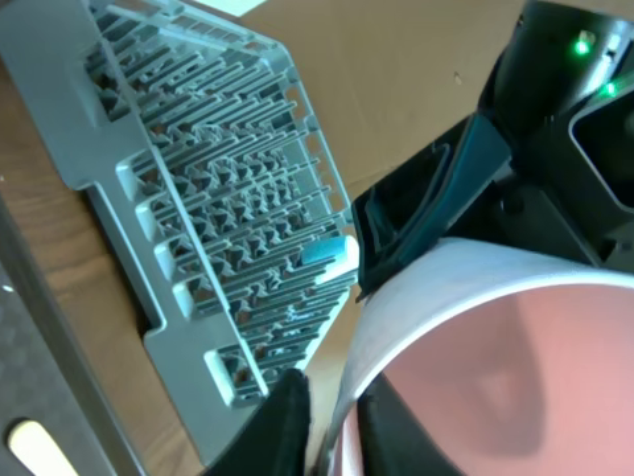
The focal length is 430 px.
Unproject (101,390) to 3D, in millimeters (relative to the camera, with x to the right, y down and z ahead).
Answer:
(-176, 124, 352)

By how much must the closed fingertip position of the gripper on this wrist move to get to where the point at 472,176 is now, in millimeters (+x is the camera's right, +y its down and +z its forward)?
(49, -54, 44)

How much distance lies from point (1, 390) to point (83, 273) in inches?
4.53

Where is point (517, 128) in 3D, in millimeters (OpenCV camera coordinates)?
(103, -56, 216)

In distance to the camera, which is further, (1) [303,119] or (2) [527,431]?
(1) [303,119]

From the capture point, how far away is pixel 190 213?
0.53m

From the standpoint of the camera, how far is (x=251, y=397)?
0.42m

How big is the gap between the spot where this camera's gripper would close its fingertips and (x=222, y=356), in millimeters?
337

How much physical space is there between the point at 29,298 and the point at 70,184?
0.11 m

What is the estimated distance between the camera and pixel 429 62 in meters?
0.83

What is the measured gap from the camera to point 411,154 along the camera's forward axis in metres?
0.89

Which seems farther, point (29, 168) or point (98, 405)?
point (29, 168)

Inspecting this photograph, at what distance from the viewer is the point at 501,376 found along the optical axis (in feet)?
0.42

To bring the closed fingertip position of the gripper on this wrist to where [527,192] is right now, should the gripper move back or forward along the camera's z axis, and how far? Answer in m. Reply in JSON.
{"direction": "forward", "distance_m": 0.069}

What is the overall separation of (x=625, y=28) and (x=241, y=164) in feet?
1.67

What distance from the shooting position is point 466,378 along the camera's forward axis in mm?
129

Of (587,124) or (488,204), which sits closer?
(587,124)

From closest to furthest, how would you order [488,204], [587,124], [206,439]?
[587,124] < [488,204] < [206,439]

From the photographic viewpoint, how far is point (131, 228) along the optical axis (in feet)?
1.28

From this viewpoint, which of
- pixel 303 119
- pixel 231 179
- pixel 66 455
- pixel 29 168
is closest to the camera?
pixel 66 455

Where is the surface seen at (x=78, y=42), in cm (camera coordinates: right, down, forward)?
(-20.0, -16.3, 36.3)

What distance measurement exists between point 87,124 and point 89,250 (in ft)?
0.37

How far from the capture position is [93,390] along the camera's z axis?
349 mm

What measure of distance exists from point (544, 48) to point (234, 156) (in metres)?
0.49

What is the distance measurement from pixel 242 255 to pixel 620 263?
1.497 feet

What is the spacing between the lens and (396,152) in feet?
2.94

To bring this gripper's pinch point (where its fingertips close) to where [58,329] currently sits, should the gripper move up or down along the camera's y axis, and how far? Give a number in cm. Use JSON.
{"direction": "down", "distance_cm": 3.9}
